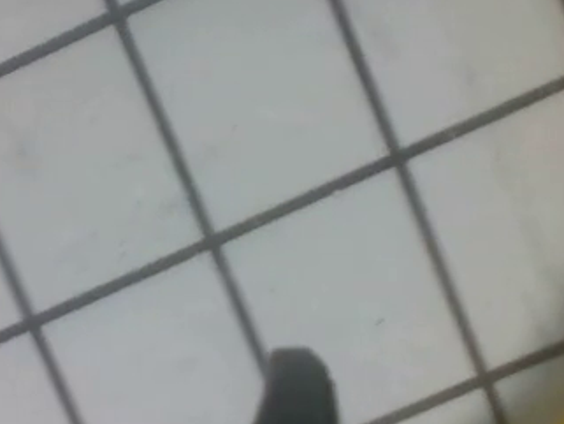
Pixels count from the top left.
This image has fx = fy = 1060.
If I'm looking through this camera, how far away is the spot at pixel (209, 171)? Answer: about 8.4 in
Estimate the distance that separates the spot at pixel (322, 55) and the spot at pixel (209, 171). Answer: about 1.3 in
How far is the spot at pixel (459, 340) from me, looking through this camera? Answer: about 8.6 in
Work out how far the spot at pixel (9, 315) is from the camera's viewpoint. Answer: about 8.4 in
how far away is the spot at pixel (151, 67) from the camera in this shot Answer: about 8.3 in
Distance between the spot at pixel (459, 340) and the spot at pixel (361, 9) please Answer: about 2.7 in
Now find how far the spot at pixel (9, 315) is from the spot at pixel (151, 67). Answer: about 2.3 in
